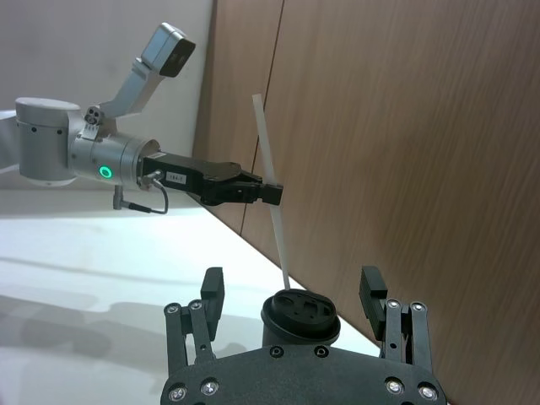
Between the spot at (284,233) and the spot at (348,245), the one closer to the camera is the spot at (348,245).
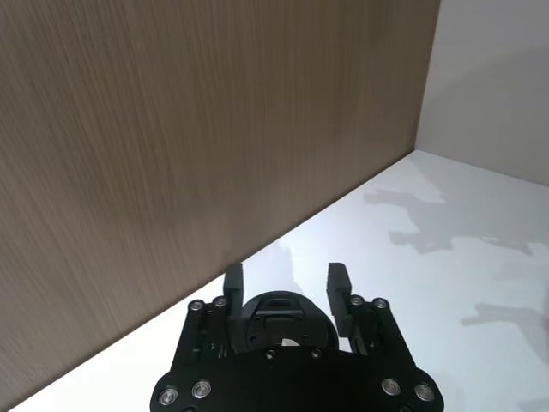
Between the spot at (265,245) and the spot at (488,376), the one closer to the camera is the spot at (488,376).
